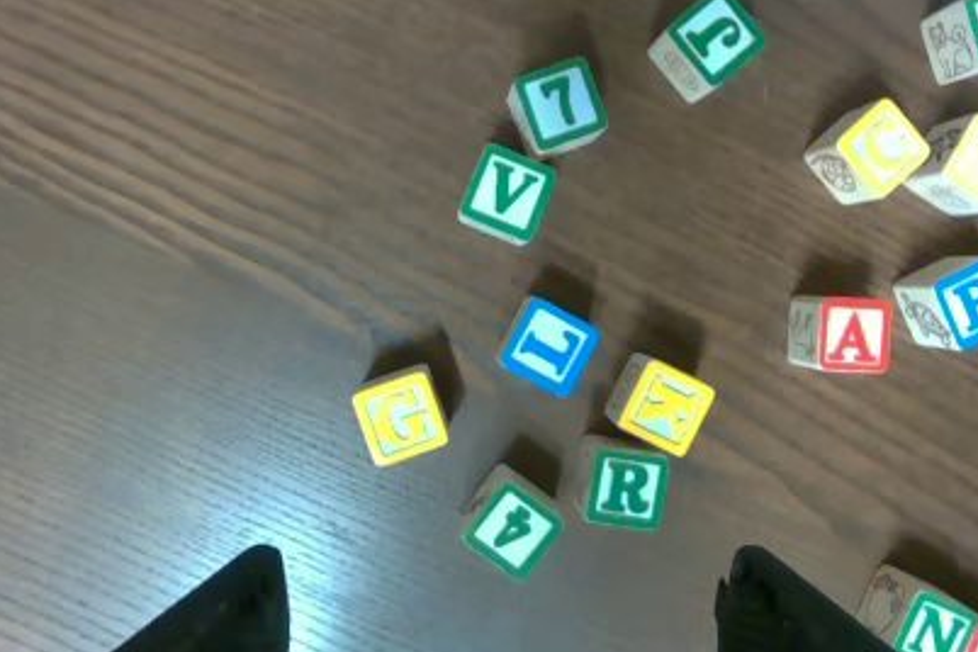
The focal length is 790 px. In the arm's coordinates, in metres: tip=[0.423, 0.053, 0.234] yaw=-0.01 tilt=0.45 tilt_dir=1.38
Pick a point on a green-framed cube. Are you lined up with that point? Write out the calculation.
Green-framed cube: at (509, 190)
Going straight down, the gripper lands at: (443, 385)
Gap right in the picture ≈ 0.024 m
Gap up in the picture ≈ 0.078 m
Picture right, in the arm's axes = (cos(yaw), sin(yaw)) = (cos(-0.01), sin(-0.01)) = (1.000, -0.010)
Picture up, in the arm's axes = (-sin(yaw), cos(yaw)) = (0.010, 1.000)
Move = gap right * picture right + gap up * picture up = 0.024 * (1.000, -0.010) + 0.078 * (0.010, 1.000) = (0.025, 0.078) m
Target = tip + move = (0.423, 0.053) + (0.025, 0.078) = (0.448, 0.131) m
Distance to move = sqrt(0.025^2 + 0.078^2) = 0.082 m
Lined up (within 0.02 m)? 0.082 >= 0.02, so no
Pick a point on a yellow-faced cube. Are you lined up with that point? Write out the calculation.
Yellow-faced cube: at (397, 407)
Going straight down, the gripper lands at: (443, 385)
Gap right in the picture ≈ -0.018 m
Gap up in the picture ≈ -0.006 m
Picture right, in the arm's axes = (cos(yaw), sin(yaw)) = (cos(-0.01), sin(-0.01)) = (1.000, -0.010)
Picture up, in the arm's axes = (-sin(yaw), cos(yaw)) = (0.010, 1.000)
Move = gap right * picture right + gap up * picture up = -0.018 * (1.000, -0.010) + (-0.006) * (0.010, 1.000) = (-0.018, -0.006) m
Target = tip + move = (0.423, 0.053) + (-0.018, -0.006) = (0.405, 0.047) m
Distance to move = sqrt((-0.018)^2 + (-0.006)^2) = 0.019 m
Lined up (within 0.02 m)? 0.019 < 0.02, so yes
